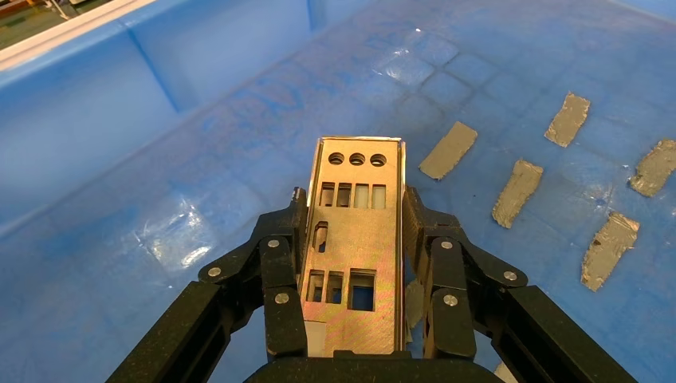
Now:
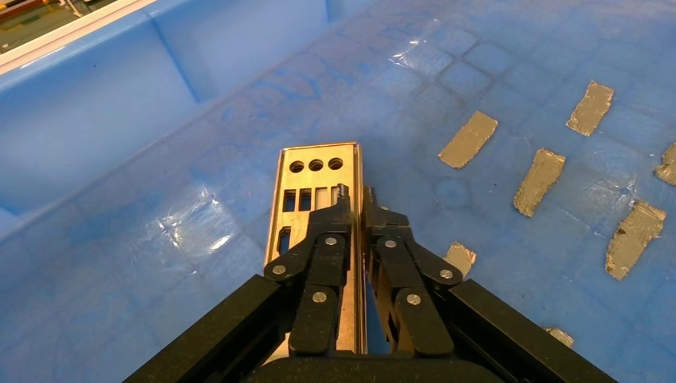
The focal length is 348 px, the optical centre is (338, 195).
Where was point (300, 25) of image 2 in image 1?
[283, 35]
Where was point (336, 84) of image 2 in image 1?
[318, 94]
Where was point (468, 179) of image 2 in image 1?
[448, 190]
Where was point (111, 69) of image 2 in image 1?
[86, 80]
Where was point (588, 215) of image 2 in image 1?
[565, 226]
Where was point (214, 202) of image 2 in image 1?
[192, 214]
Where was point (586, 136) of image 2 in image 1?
[563, 147]
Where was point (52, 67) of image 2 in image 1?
[22, 77]
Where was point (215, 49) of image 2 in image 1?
[195, 58]
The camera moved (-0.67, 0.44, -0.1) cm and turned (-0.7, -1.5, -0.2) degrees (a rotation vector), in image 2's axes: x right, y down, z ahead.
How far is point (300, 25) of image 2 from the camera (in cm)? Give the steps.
Match in image 1: (283, 35)
Lens distortion: small
Without the rotation = (283, 35) rotated by (0.7, 1.5, 0.2) degrees = (293, 30)
Disparity in x = 293 - 300 = -7 px, too small to triangulate
Depth ~ 28.0 cm
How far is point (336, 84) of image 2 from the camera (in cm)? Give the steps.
Match in image 1: (318, 94)
Lens distortion: small
Without the rotation = (318, 94) rotated by (0.7, 1.5, 0.2) degrees = (327, 89)
Disparity in x = 327 - 336 = -9 px, too small to triangulate
Depth ~ 26.7 cm
